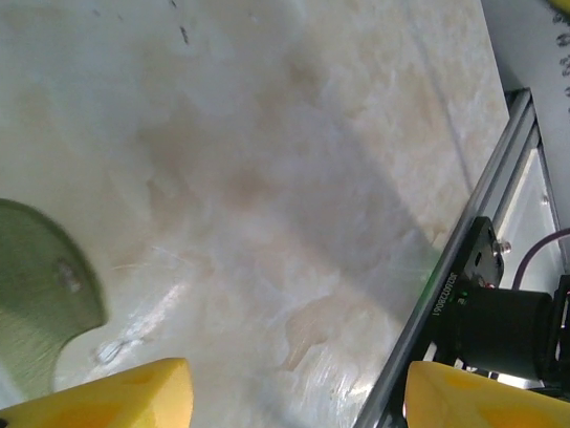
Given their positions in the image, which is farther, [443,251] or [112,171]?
[443,251]

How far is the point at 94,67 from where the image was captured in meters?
0.140

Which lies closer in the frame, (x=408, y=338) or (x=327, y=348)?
(x=327, y=348)

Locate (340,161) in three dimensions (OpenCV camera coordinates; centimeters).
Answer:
(3.1, -2.9, 23.0)

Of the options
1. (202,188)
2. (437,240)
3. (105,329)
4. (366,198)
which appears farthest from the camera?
(437,240)

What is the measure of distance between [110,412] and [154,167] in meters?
0.101

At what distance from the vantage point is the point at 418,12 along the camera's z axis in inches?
11.76

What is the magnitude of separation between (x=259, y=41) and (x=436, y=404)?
6.64 inches

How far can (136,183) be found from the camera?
0.489 feet

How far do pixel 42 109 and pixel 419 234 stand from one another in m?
0.240

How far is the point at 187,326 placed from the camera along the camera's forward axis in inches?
6.33

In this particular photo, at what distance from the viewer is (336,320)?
0.737ft

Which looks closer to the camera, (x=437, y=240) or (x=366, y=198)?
(x=366, y=198)

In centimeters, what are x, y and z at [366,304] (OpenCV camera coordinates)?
(4.9, 5.4, 24.4)

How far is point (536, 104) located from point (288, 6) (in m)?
0.410

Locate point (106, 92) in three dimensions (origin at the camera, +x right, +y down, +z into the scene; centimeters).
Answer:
(-6.1, -4.1, 14.3)

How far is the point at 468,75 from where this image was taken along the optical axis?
1.180ft

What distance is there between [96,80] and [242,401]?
0.458 feet

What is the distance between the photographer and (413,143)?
0.946 ft

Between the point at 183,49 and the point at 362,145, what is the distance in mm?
120

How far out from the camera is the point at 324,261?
0.716 feet

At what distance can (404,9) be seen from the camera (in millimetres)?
285

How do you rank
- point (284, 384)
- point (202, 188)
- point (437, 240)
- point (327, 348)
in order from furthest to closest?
1. point (437, 240)
2. point (327, 348)
3. point (284, 384)
4. point (202, 188)
